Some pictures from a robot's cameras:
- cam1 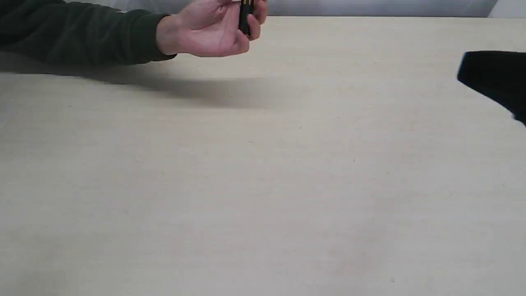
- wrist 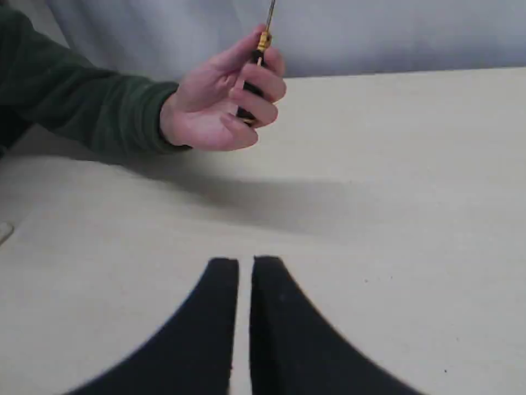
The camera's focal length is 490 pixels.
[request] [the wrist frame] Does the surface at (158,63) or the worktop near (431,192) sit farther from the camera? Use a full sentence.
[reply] Seen from the camera, of the surface at (158,63) and the worktop near (431,192) the further one is the surface at (158,63).
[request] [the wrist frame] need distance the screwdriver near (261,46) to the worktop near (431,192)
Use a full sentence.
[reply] Measured point to point, the screwdriver near (261,46) and the worktop near (431,192) are 23.7 centimeters apart.
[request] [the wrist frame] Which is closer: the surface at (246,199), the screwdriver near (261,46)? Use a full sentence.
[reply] Of the surface at (246,199) and the screwdriver near (261,46), the camera is closer to the screwdriver near (261,46).
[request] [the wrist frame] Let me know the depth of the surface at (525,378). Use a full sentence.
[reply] The camera is separated from the surface at (525,378) by 37.3 centimeters.
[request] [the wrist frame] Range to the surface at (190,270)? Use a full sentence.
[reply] From the lens, the surface at (190,270) is about 53.4 centimeters away.
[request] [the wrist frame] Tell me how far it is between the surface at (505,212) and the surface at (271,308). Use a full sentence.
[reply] The surface at (271,308) lies at a distance from the surface at (505,212) of about 44.7 centimeters.
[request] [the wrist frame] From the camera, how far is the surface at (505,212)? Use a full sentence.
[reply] The camera is separated from the surface at (505,212) by 47.6 centimeters.
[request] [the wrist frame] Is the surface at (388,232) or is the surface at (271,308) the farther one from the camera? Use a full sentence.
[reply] Of the surface at (388,232) and the surface at (271,308), the one farther from the camera is the surface at (388,232).
